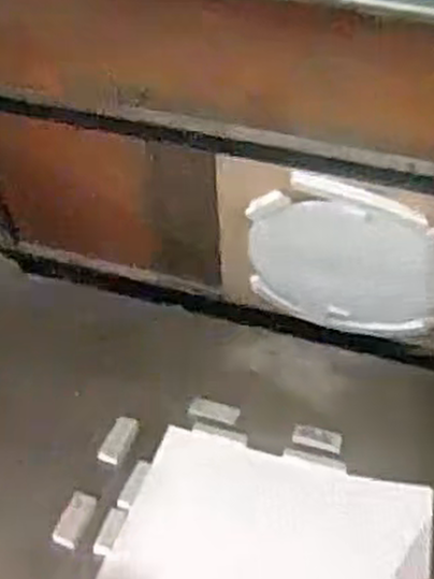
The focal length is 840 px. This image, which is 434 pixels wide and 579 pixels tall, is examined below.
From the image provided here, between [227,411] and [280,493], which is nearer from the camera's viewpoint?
[280,493]

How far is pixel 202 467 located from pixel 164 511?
0.203 ft

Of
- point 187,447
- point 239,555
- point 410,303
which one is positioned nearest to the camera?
point 239,555

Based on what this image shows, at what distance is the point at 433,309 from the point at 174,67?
0.44 meters

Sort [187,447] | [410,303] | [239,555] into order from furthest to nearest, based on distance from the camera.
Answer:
[410,303]
[187,447]
[239,555]

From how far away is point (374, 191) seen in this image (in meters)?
0.88

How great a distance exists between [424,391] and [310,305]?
217mm

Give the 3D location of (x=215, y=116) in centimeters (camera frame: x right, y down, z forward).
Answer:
(-0.2, -18.1, 86.3)

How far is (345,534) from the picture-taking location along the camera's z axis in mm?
737

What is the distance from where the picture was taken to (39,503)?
0.75 meters

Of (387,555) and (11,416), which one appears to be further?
(11,416)

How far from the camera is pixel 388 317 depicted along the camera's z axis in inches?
42.12

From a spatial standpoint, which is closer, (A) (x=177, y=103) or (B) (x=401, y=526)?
(B) (x=401, y=526)

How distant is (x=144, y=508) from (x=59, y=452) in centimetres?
10.7

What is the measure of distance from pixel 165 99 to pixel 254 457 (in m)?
0.38

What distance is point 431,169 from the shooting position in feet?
2.79

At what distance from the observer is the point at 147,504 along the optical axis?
2.471 ft

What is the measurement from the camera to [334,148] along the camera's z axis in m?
0.86

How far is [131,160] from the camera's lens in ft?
3.56

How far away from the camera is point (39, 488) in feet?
2.52

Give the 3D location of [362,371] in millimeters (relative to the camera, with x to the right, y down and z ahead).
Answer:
(162, 90, 946)

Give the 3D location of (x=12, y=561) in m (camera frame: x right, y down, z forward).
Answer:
(-0.170, 0.225, 0.704)

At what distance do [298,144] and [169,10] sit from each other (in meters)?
0.19
